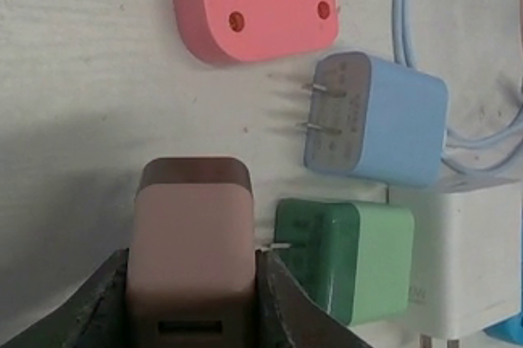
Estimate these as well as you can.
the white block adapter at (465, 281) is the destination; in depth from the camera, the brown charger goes farther
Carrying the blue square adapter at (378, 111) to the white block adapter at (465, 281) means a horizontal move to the right in the frame.
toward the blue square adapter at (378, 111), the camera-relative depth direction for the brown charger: farther
